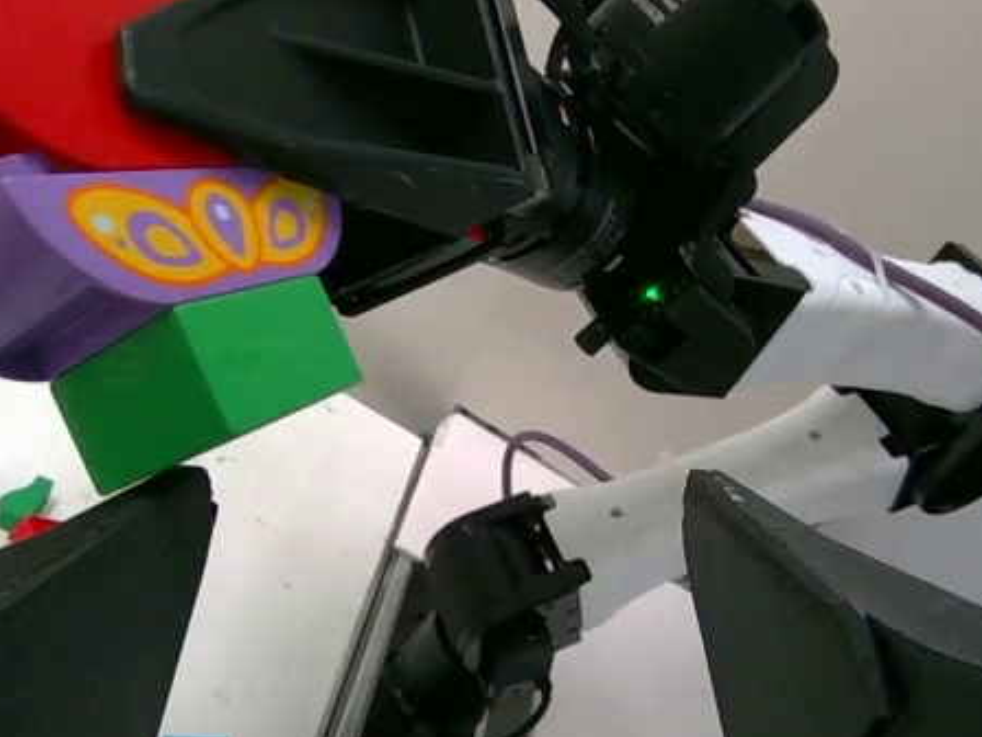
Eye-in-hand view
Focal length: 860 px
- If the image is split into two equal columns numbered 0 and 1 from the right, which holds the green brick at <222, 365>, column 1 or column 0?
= column 1
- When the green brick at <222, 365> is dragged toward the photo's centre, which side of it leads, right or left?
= right
